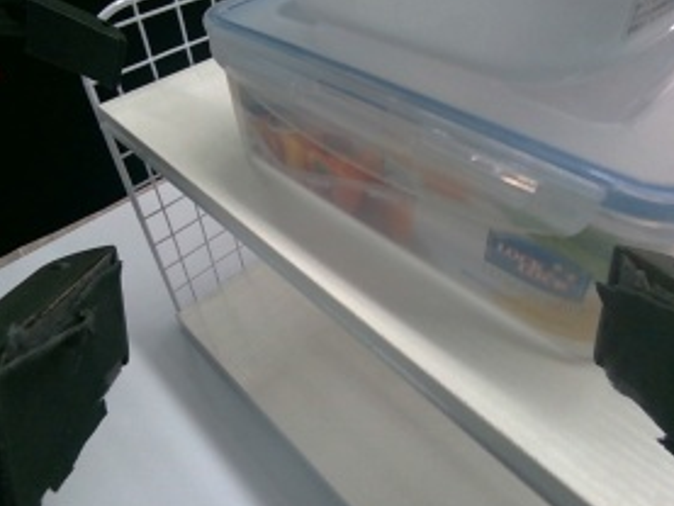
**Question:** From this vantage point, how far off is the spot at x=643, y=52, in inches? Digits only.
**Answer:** 6.3

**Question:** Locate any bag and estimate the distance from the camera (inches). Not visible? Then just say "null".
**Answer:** null

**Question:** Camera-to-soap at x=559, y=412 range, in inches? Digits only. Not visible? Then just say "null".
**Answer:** null

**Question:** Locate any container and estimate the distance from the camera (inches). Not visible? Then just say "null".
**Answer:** x=480, y=154, 5.3 in

